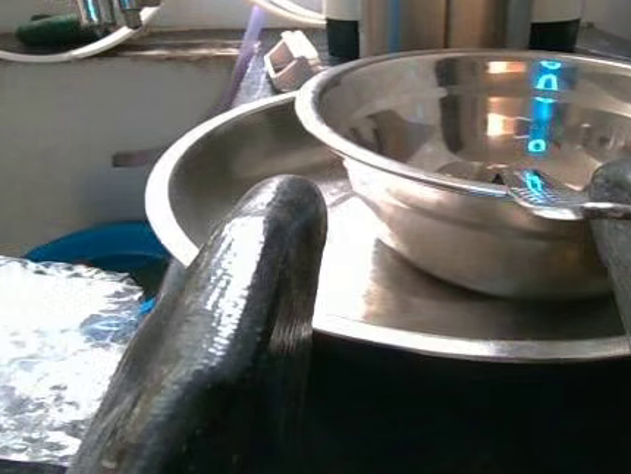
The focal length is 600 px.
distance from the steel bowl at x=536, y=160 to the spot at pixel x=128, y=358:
169mm
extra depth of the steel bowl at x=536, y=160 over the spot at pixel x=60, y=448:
73mm
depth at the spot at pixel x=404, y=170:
141mm
